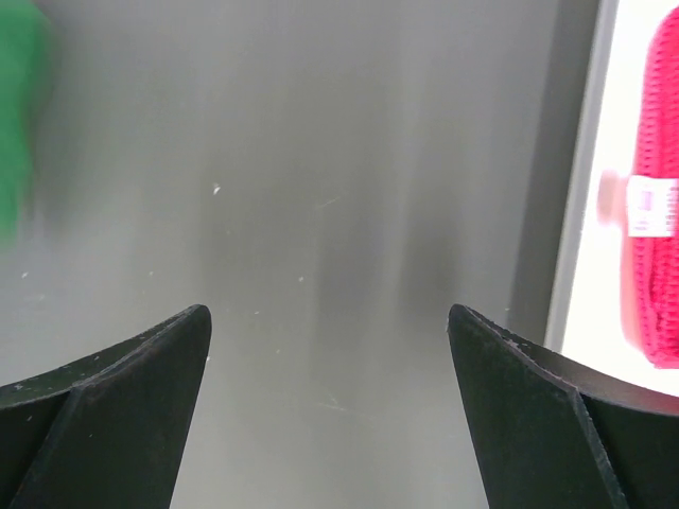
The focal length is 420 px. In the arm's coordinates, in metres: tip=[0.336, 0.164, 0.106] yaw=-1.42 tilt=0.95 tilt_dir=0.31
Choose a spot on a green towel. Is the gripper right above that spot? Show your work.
Green towel: pixel (24, 27)
Where the gripper would land: (364, 303)
Gap right in the image: about -0.231 m
Gap up in the image: about 0.184 m
Image right, in the arm's axes = (cos(yaw), sin(yaw)) = (cos(-1.42), sin(-1.42)) = (0.150, -0.989)
Image up, in the arm's axes = (-sin(yaw), cos(yaw)) = (0.989, 0.150)
Move = gap right * image right + gap up * image up = -0.231 * (0.150, -0.989) + 0.184 * (0.989, 0.150) = (0.147, 0.256) m
Target = tip + move = (0.336, 0.164) + (0.147, 0.256) = (0.483, 0.420) m
Distance to move = sqrt(0.147^2 + 0.256^2) = 0.295 m
Lined up (within 0.02 m)? 0.295 >= 0.02, so no
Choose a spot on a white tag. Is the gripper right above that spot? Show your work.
White tag: pixel (651, 196)
Where the gripper would land: (364, 303)
Gap right in the image: about 0.128 m
Gap up in the image: about 0.048 m
Image right, in the arm's axes = (cos(yaw), sin(yaw)) = (cos(-1.42), sin(-1.42)) = (0.150, -0.989)
Image up, in the arm's axes = (-sin(yaw), cos(yaw)) = (0.989, 0.150)
Move = gap right * image right + gap up * image up = 0.128 * (0.150, -0.989) + 0.048 * (0.989, 0.150) = (0.067, -0.119) m
Target = tip + move = (0.336, 0.164) + (0.067, -0.119) = (0.403, 0.045) m
Distance to move = sqrt(0.067^2 + (-0.119)^2) = 0.137 m
Lined up (within 0.02 m)? 0.137 >= 0.02, so no
